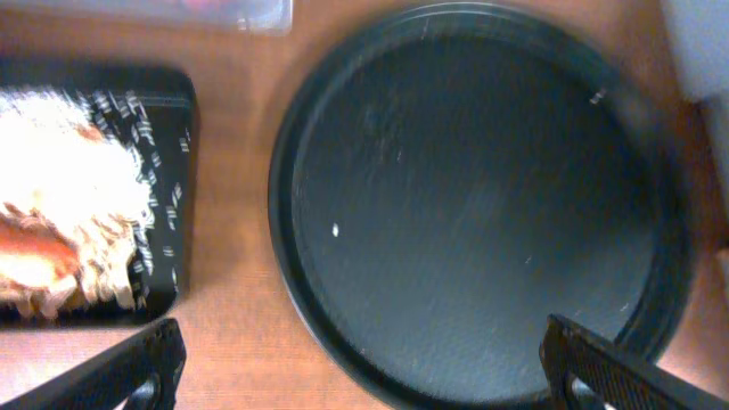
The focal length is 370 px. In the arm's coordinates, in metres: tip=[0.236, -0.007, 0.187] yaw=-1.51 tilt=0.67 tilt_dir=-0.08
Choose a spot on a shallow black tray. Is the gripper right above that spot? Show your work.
Shallow black tray: pixel (115, 85)
Where the gripper would land: (335, 301)
Offset right in the image ≈ -0.181 m
Offset up in the image ≈ 0.165 m
Image right, in the arm's axes = (cos(yaw), sin(yaw)) = (cos(-1.51), sin(-1.51)) = (0.061, -0.998)
Image up, in the arm's axes = (-sin(yaw), cos(yaw)) = (0.998, 0.061)
Move = offset right × image right + offset up × image up = -0.181 × (0.061, -0.998) + 0.165 × (0.998, 0.061) = (0.154, 0.191) m
Goal = tip + move = (0.236, -0.007) + (0.154, 0.191) = (0.390, 0.184) m
Length of the move = √(0.154² + 0.191²) = 0.245 m
Lined up (within 0.02 m)? 0.245 ≥ 0.02, so no
